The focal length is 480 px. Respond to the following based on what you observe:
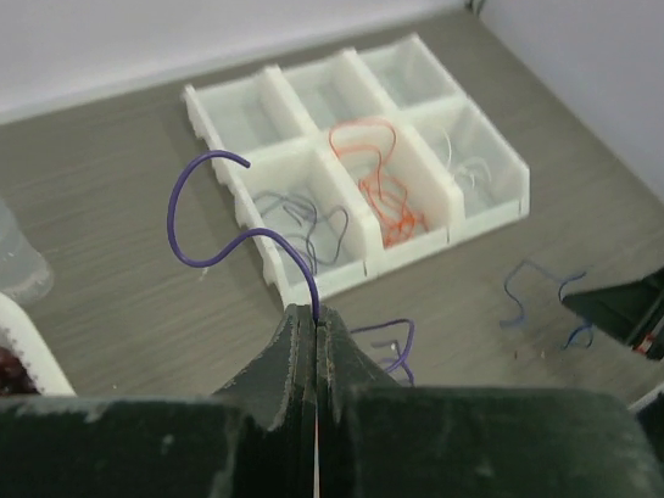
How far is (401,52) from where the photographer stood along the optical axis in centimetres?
76.3

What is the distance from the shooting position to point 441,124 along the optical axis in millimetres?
688

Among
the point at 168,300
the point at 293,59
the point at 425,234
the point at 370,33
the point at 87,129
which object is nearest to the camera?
the point at 168,300

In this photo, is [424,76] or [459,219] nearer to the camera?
[459,219]

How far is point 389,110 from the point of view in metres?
0.644

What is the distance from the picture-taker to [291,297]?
525mm

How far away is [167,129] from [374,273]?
14.28 inches

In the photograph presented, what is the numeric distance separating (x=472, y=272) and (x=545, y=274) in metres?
0.103

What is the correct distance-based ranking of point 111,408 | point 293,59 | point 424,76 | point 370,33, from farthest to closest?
point 370,33 > point 293,59 > point 424,76 > point 111,408

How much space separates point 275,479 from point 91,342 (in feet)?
1.735

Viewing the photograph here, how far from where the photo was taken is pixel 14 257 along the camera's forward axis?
467 millimetres

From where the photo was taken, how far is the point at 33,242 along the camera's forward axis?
55.9cm

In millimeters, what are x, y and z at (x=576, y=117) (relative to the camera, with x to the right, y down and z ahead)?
(415, -223, 816)

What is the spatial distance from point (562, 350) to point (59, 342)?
0.582 metres

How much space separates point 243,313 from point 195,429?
53.1 centimetres

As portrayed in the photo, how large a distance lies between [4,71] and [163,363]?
1.487 ft

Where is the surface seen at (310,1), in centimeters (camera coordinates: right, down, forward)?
(-3.6, -40.5, 78.7)

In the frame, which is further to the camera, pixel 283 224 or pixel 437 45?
pixel 437 45

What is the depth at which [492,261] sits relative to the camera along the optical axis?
63.7 centimetres

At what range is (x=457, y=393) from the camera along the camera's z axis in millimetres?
36

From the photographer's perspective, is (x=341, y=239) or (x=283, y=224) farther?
(x=283, y=224)

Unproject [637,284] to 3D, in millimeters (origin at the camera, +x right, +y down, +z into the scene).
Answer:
(288, 33, 449)

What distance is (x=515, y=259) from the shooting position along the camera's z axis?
2.113 ft
